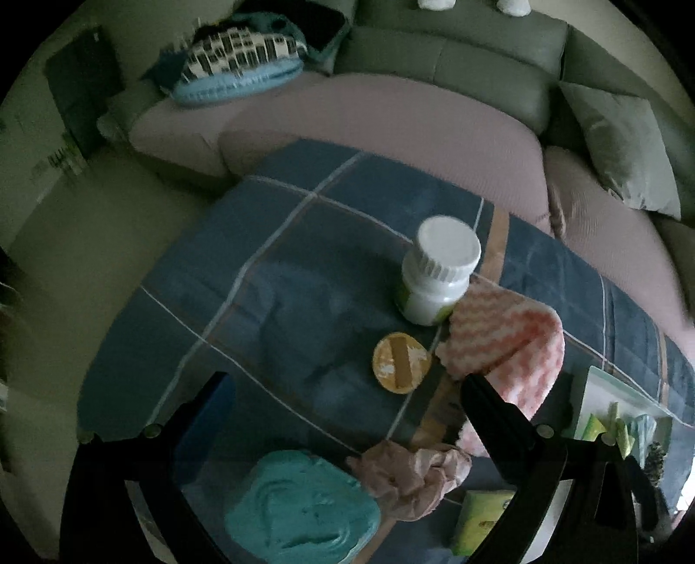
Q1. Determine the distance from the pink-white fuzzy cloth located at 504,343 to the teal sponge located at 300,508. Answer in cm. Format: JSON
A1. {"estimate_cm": 19.0}

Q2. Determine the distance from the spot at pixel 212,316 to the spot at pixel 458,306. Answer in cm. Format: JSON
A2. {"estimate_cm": 24.0}

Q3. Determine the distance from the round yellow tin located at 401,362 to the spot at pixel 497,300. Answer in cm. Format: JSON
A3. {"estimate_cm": 10.9}

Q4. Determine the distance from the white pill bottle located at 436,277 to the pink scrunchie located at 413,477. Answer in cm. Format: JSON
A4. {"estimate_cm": 14.3}

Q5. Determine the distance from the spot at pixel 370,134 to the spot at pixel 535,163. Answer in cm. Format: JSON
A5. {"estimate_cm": 38.6}

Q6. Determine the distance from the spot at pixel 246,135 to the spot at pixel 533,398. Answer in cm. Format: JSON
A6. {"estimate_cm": 68.0}

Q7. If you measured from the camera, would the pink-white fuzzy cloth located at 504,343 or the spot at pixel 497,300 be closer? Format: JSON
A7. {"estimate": "pink-white fuzzy cloth located at 504,343"}

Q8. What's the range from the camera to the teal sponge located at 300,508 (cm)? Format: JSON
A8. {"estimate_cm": 11.0}

